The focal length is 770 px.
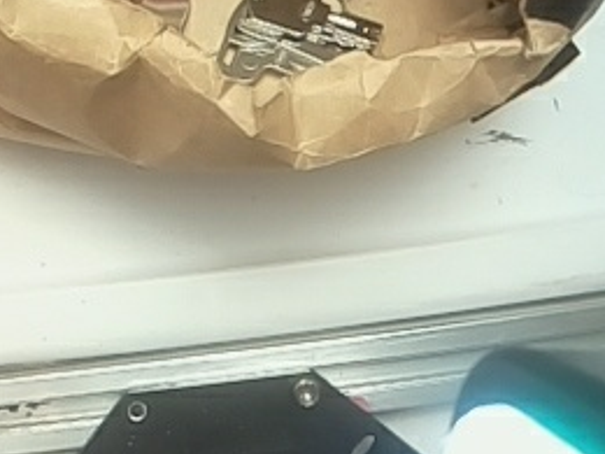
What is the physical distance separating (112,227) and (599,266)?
0.605ft

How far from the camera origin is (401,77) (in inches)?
7.84

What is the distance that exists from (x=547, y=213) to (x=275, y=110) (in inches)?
6.17

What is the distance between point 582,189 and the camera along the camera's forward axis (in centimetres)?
31.5

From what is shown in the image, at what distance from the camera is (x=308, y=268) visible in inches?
11.63

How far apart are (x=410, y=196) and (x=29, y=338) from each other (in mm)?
152

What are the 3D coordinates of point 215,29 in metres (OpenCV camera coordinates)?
(-0.032, -0.075, 0.288)

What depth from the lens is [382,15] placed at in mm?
299

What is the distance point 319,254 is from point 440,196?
0.167ft

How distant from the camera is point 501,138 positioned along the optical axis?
12.14 inches

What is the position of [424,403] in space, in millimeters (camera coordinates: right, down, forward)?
(45, 66, 306)

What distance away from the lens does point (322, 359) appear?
297 millimetres

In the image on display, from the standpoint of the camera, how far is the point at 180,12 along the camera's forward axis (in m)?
0.284

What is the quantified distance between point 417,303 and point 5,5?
191 mm

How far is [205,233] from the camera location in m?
0.288

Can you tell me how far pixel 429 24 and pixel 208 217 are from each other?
0.112 m

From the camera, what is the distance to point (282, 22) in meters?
0.291

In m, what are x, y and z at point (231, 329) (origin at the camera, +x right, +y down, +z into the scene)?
(-0.026, 0.038, 0.291)
